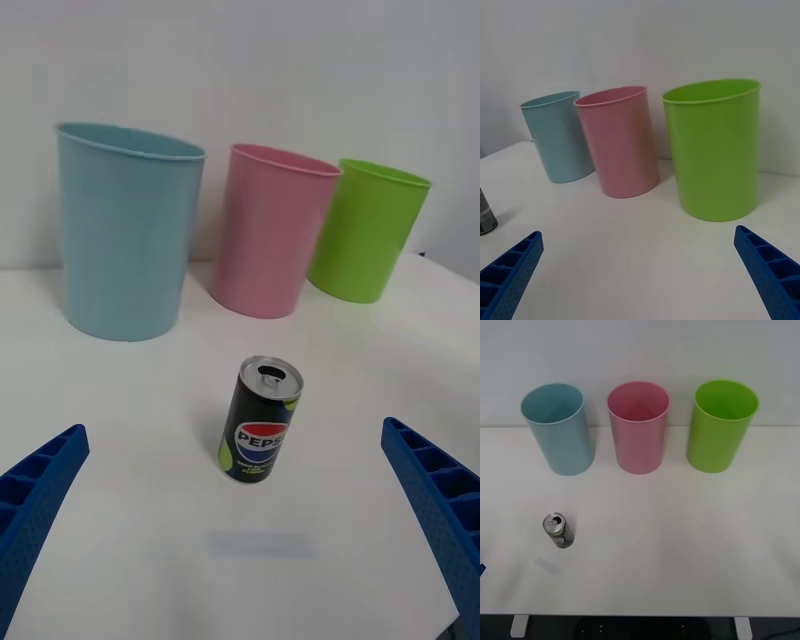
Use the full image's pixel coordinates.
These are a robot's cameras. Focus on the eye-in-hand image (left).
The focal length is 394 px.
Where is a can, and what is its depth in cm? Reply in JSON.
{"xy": [262, 420], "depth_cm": 30.5}
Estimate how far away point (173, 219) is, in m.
0.430
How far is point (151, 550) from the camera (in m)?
0.283
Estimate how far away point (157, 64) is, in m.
0.528
